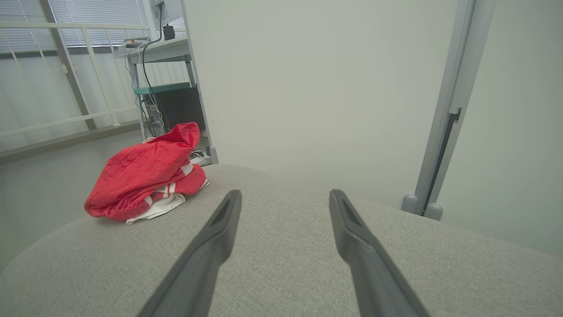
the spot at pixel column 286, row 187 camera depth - 19.2 inches
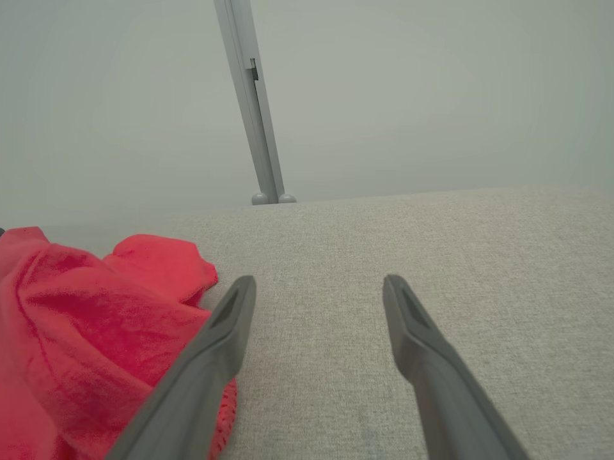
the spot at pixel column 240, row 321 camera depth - 3.4 inches
